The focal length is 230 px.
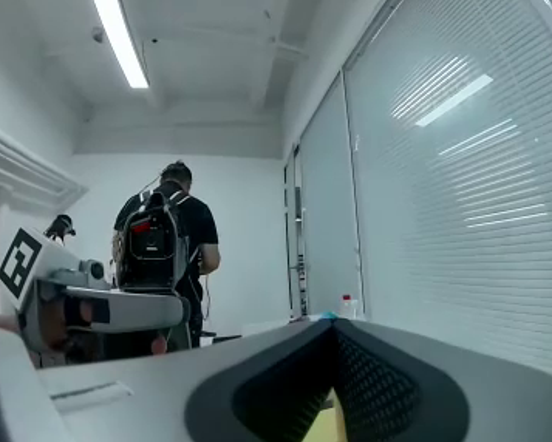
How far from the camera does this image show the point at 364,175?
1128 millimetres

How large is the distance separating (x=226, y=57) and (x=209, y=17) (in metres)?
0.586

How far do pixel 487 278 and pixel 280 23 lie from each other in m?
2.568

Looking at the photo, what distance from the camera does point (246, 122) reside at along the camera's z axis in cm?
337.9

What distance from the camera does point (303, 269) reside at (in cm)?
227.1

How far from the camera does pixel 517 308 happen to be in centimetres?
36.5

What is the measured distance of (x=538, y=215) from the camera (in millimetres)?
313

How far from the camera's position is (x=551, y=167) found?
27.2 cm

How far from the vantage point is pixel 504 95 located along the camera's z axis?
14.15 inches

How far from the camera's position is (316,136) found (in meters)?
1.871

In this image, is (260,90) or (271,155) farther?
(271,155)

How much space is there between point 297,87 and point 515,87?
96.45 inches

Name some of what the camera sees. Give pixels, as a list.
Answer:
- backpack (166,248)

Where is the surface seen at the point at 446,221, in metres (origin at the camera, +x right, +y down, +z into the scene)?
(0.534, 0.010, 0.610)

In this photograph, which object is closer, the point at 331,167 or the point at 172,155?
the point at 331,167

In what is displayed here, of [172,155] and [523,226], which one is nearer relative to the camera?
[523,226]

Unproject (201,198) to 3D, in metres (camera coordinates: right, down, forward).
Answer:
(-0.991, -0.288, 3.158)

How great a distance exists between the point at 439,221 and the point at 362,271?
1.925ft
